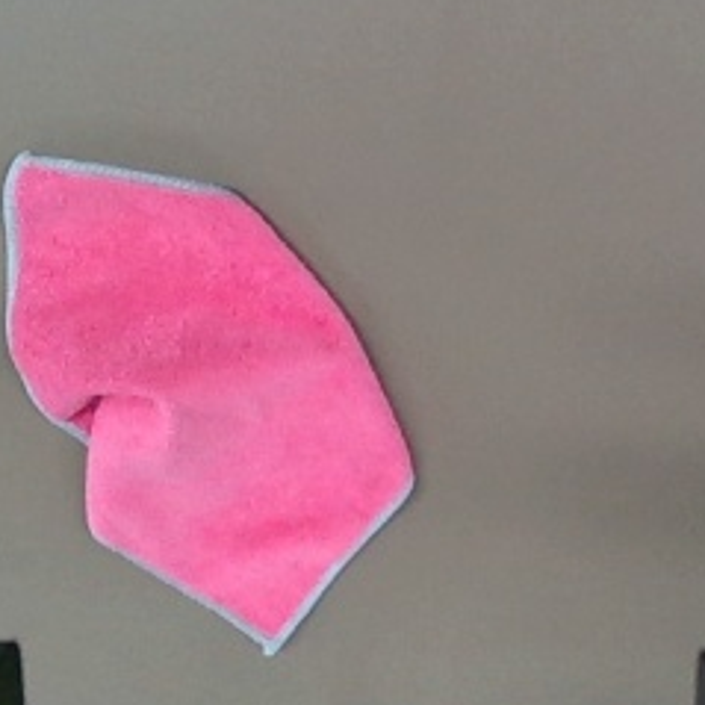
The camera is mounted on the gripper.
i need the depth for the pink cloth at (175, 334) That's 55.6 cm.
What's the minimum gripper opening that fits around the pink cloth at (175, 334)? Close to 15.0 cm.
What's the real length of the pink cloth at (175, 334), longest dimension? Somewhere around 25.0 cm.
